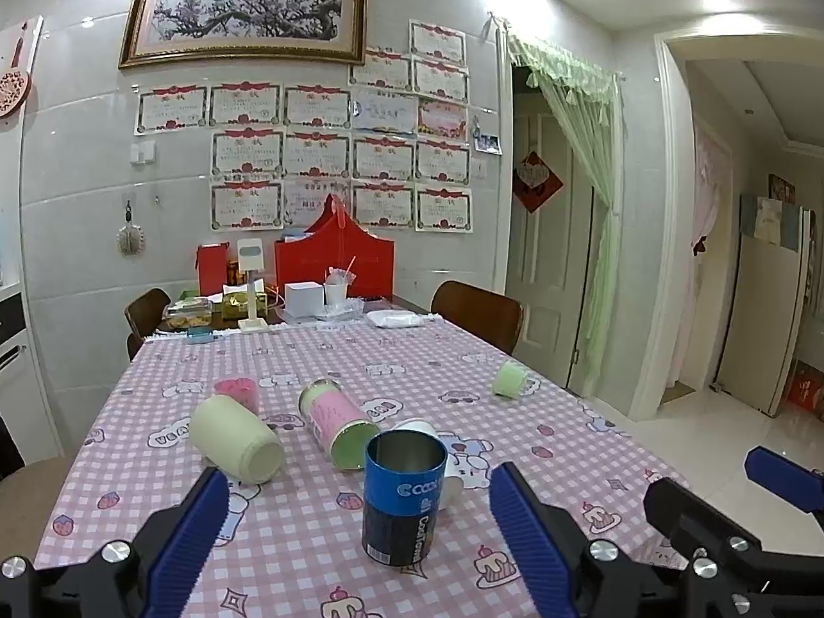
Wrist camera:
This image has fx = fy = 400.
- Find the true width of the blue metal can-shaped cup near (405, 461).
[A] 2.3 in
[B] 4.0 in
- A
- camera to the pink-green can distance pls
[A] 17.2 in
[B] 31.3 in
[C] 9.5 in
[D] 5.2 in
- A
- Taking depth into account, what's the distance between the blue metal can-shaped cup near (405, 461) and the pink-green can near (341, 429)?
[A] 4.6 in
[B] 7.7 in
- A
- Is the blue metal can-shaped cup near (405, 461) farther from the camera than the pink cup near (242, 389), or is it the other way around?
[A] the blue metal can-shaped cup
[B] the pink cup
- B
